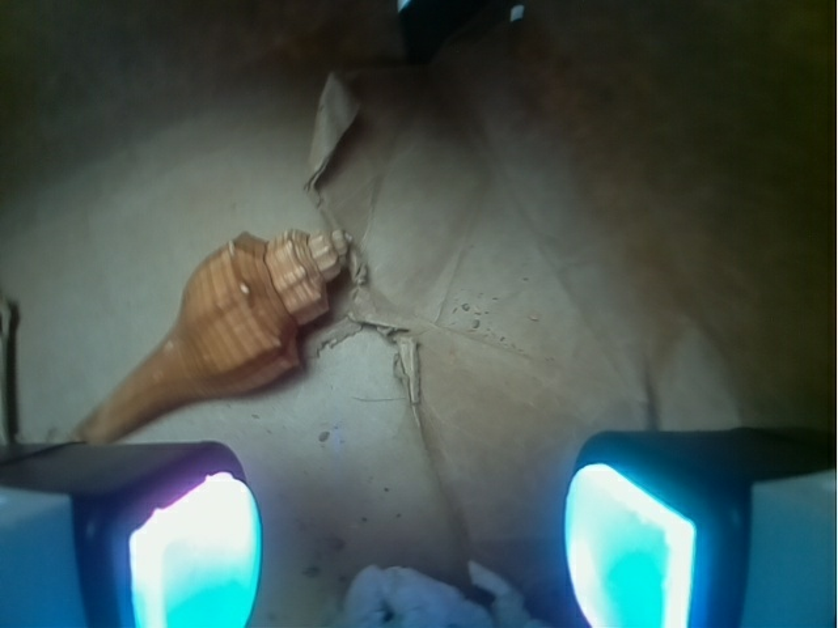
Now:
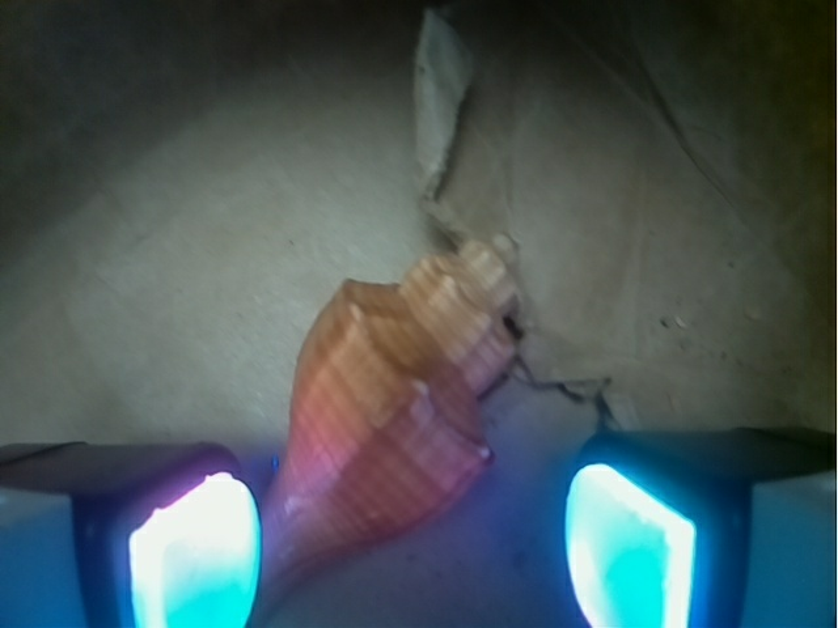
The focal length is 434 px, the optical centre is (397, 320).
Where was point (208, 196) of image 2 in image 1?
[191, 165]
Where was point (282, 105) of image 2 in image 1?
[250, 117]
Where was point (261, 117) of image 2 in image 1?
[235, 122]
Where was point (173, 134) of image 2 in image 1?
[179, 122]
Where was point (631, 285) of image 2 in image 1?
[445, 277]
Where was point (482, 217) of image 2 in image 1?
[354, 212]
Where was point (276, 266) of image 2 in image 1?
[221, 217]
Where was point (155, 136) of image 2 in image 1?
[167, 122]
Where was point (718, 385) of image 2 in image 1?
[490, 356]
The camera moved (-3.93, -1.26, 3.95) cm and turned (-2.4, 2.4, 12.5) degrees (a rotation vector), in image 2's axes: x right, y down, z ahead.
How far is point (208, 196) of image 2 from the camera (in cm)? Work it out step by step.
Same point in image 1: (191, 165)
Lens distortion: small
Without the rotation = (191, 165) rotated by (2.4, -2.4, -12.5) degrees = (133, 193)
Parallax in x = 133 - 208 = -75 px
Pixels from centre = 133 - 397 = -264 px
Depth = (focal length * move right - pixels from centre * move ahead) / parallax = (434 * (-3.93) - (-264) * 3.95) / (-75) = (-1705.62 - (-1042.8)) / (-75) = -662.82 / (-75) = 8.8 cm
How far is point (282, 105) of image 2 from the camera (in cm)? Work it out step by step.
Same point in image 1: (250, 117)
Lens distortion: small
Without the rotation = (250, 117) rotated by (2.4, -2.4, -12.5) degrees = (182, 131)
Parallax in x = 182 - 282 = -100 px
Pixels from centre = 182 - 397 = -215 px
Depth = (focal length * move right - pixels from centre * move ahead) / parallax = (434 * (-3.93) - (-215) * 3.95) / (-100) = (-1705.62 - (-849.25)) / (-100) = -856.37 / (-100) = 8.6 cm
